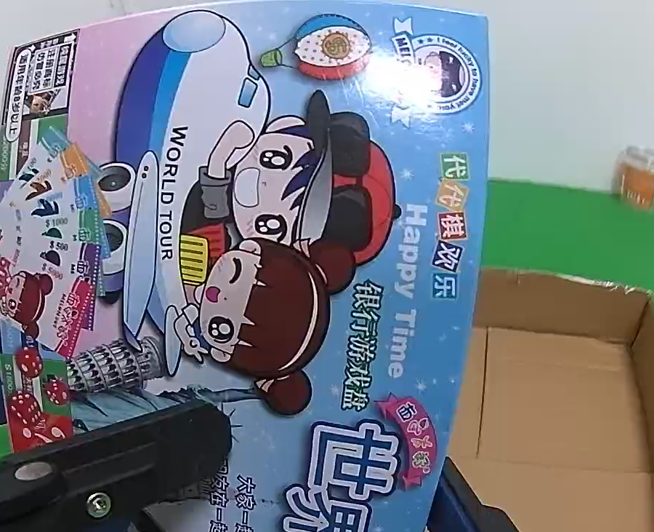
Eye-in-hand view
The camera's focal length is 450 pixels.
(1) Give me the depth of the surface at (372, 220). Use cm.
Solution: 9.9
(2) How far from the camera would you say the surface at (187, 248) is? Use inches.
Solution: 4.1
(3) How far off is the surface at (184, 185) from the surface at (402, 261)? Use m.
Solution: 0.053
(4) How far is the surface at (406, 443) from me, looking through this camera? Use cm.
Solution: 9.7
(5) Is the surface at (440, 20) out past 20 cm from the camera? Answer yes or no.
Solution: No.
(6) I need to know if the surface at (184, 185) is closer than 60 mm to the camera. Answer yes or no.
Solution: No.
